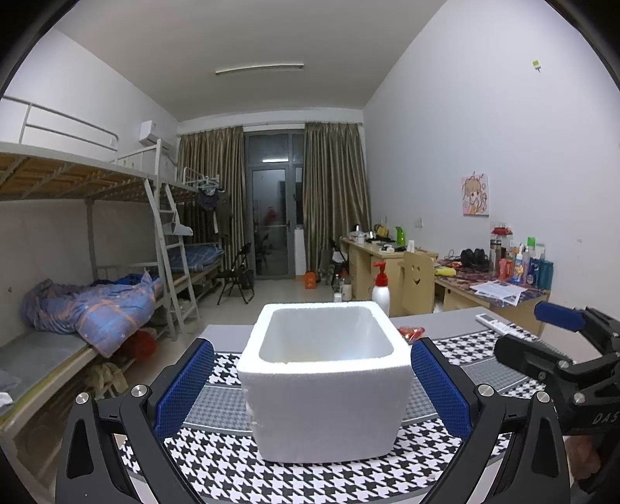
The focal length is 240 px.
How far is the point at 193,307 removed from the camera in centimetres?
207.3

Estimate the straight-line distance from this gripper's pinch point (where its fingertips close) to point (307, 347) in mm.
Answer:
252

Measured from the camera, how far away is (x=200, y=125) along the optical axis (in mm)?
3435

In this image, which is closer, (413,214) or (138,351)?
(138,351)

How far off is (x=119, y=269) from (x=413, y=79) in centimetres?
375.7

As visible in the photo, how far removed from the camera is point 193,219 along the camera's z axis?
3.715 meters

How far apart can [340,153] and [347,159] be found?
6.42 inches

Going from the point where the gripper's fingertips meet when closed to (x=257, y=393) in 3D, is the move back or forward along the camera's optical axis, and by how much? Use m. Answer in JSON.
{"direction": "forward", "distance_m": 0.072}

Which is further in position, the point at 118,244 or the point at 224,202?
the point at 224,202

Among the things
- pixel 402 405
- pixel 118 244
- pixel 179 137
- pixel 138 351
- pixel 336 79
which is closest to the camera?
pixel 402 405

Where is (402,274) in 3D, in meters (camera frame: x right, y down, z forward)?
(0.643, 0.027, 1.627)

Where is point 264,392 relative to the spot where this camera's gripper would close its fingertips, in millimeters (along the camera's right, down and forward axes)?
(-45, 81, 72)

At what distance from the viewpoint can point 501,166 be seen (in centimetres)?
107.3

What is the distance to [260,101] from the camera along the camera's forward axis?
322.4cm

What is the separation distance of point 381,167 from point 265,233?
222.0 centimetres

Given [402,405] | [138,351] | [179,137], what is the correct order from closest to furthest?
[402,405] → [138,351] → [179,137]

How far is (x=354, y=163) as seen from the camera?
3.770 meters

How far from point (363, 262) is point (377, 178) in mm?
1595

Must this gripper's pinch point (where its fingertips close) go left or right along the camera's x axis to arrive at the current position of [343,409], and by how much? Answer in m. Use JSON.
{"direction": "right", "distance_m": 0.031}

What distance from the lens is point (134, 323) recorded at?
43.36 inches

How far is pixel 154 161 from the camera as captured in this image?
2810 millimetres

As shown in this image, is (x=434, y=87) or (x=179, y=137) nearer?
(x=434, y=87)

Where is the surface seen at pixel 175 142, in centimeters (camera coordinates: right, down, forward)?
(-249.4, -233.1, 337.2)

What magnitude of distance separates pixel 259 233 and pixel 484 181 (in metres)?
3.518

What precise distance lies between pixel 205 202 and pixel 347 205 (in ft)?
7.461

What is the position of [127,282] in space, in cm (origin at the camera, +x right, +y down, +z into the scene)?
(-156.5, 10.0, 157.8)

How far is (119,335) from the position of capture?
3.140 ft
